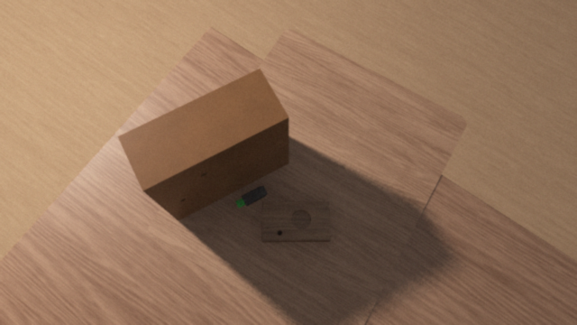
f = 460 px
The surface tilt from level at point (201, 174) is 90°.
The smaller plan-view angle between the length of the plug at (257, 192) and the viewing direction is 61°.
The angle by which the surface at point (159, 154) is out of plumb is 90°.
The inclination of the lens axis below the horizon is 72°.
